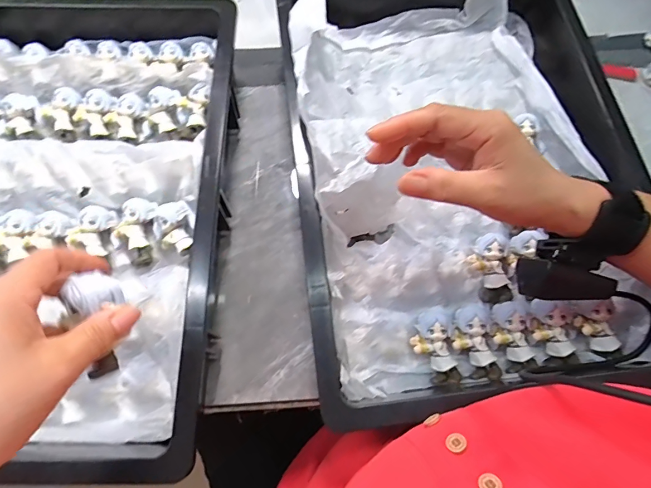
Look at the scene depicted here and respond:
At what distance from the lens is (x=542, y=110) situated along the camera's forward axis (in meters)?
0.416

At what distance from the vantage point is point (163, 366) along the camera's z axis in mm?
336

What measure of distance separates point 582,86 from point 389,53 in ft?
0.665

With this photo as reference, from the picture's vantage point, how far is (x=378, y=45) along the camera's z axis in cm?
46.1

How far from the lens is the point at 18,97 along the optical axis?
411 mm

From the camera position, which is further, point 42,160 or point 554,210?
point 42,160

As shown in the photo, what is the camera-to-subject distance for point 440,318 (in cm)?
34.6

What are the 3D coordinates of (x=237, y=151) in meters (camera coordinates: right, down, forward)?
(-0.101, -0.106, 0.460)

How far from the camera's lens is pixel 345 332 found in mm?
359

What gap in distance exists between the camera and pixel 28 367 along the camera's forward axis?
0.578 ft

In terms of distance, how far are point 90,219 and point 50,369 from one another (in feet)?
0.712

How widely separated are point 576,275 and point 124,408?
37.5 cm

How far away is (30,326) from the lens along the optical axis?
188mm

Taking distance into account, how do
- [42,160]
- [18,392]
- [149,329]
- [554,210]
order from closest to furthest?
1. [18,392]
2. [554,210]
3. [149,329]
4. [42,160]

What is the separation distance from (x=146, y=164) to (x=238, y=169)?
0.100 m

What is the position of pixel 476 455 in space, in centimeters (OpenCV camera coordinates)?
(8.4, 11.7, 22.1)

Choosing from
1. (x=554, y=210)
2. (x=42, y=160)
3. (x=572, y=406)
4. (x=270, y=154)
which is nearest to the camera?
(x=572, y=406)

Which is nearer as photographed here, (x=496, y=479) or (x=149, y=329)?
(x=496, y=479)

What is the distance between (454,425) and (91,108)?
17.42 inches

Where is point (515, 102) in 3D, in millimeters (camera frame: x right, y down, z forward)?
(209, -155, 439)

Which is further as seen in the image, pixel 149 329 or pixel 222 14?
pixel 222 14

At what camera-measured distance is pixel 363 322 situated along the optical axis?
14.40 inches

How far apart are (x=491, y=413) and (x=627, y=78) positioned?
444 mm
